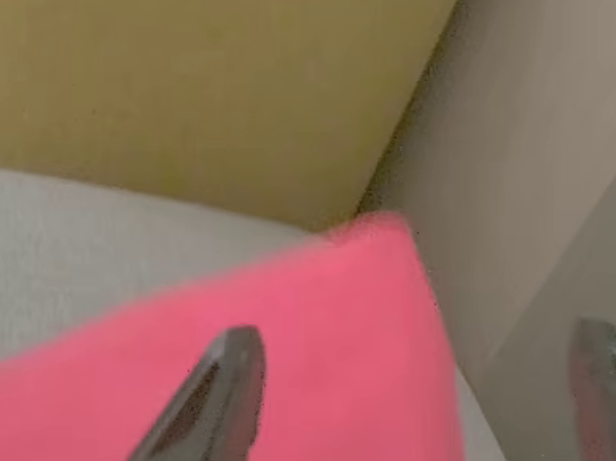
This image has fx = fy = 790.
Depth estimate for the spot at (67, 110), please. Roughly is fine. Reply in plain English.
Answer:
Estimated at 19 in.
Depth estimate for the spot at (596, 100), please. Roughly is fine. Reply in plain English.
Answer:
Estimated at 15 in.
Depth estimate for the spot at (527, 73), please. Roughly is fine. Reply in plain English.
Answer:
Estimated at 17 in.
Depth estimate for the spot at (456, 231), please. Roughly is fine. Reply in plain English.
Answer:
Estimated at 19 in.
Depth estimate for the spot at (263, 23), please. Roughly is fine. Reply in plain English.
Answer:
Estimated at 18 in.
